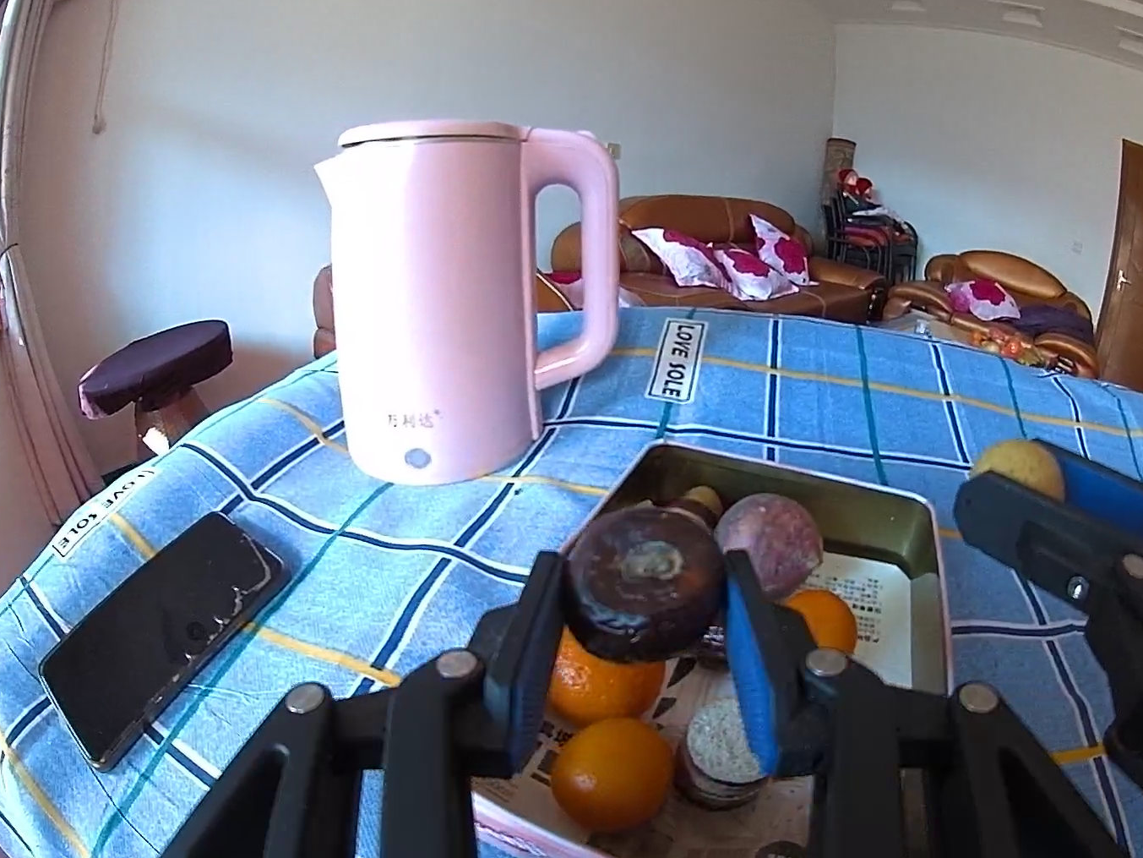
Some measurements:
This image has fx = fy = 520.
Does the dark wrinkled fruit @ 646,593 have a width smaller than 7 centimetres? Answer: yes
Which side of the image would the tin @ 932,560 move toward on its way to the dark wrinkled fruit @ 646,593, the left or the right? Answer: left
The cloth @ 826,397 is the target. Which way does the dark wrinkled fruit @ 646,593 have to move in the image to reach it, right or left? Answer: right
